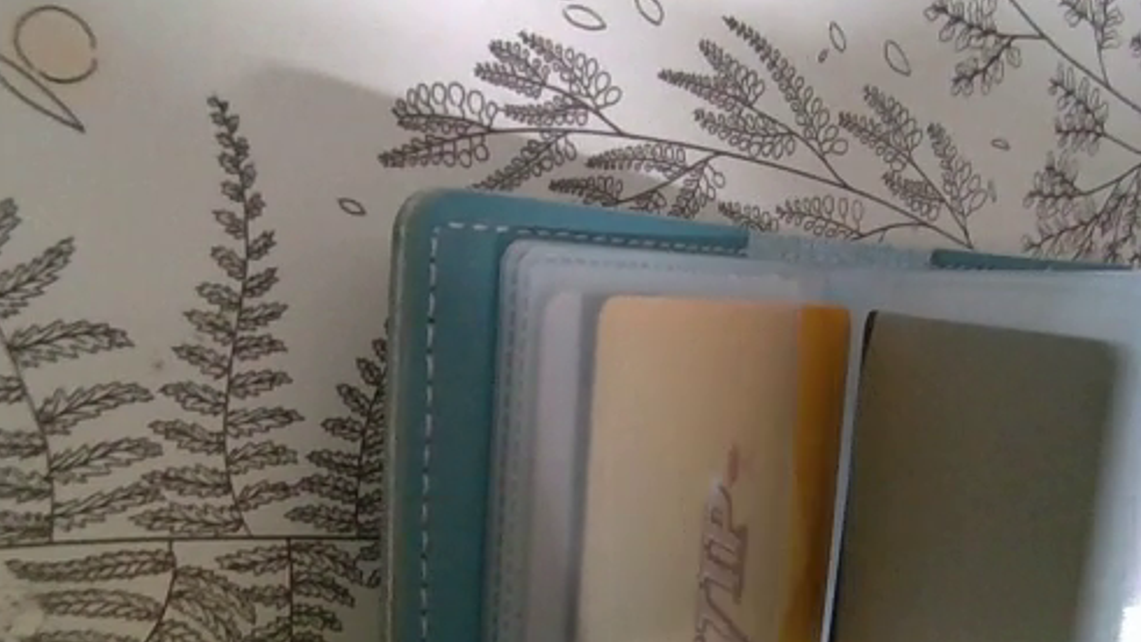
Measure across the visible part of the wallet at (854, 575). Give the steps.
Real size ≈ 7.0 cm
Edge pixels: (389, 565), (1135, 582)
Size in the image = √((1135 - 389)² + (582 - 565)²) = 746 px
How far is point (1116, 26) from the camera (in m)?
0.17
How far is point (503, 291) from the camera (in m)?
0.09
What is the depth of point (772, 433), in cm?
10.4
